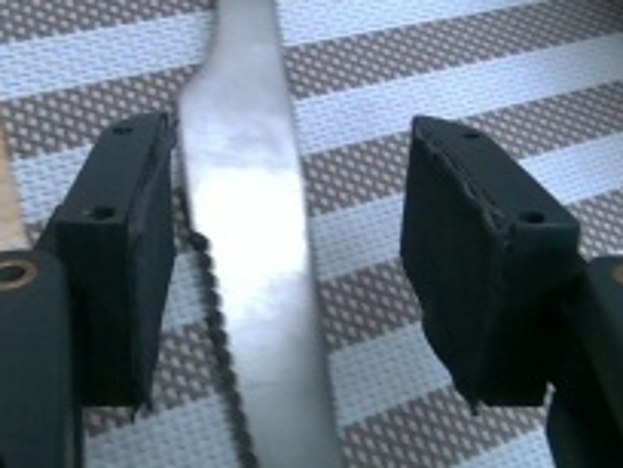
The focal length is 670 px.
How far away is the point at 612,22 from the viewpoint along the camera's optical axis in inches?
6.17

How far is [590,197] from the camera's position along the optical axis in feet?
0.453

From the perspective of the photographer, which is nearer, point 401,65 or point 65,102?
point 65,102

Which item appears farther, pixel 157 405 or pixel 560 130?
pixel 560 130

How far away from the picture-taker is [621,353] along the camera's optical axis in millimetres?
65

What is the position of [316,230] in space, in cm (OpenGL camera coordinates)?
(0.0, 0.1, -11.8)

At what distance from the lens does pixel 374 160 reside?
12.6cm

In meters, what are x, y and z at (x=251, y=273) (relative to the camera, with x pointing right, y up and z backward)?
(-0.010, -0.006, -0.108)

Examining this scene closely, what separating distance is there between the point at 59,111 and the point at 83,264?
0.161 feet

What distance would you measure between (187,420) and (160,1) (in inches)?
3.03

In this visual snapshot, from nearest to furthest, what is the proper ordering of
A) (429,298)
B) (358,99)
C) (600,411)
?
1. (600,411)
2. (429,298)
3. (358,99)

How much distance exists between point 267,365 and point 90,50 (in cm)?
6.4

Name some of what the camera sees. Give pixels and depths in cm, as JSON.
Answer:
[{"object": "striped placemat", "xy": [517, 44], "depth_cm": 14.6}, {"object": "table knife", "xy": [258, 194], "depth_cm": 11.2}]

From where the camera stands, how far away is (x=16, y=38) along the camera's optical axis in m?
0.112

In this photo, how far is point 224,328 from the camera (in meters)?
0.104

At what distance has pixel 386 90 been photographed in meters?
0.132

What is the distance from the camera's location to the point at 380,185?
12.5 centimetres

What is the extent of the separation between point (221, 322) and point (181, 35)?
0.180 ft
